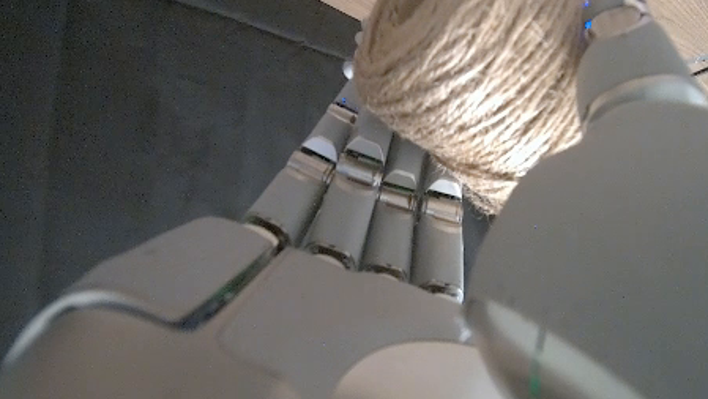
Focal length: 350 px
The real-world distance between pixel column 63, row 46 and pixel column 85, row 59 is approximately 2.3 cm.
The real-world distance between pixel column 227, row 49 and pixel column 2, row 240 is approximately 33.2 cm.
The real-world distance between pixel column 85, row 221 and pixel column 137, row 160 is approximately 8.9 cm.
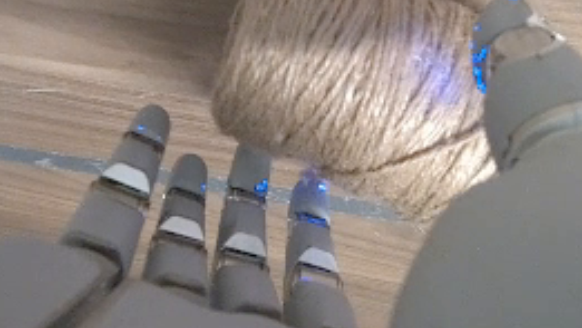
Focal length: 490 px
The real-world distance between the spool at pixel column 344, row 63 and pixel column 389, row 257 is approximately 22.8 cm.
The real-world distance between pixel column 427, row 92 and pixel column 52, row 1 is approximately 17.6 cm.
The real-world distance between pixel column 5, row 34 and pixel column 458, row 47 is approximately 22.2 cm.
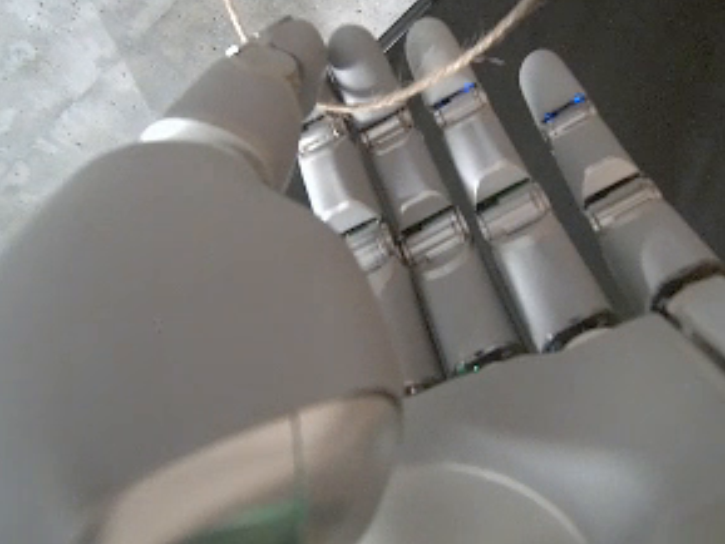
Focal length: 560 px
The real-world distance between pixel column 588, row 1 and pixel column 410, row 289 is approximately 56.4 cm.
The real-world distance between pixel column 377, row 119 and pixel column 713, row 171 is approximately 35.8 cm.
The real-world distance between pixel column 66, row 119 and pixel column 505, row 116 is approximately 73.3 cm.
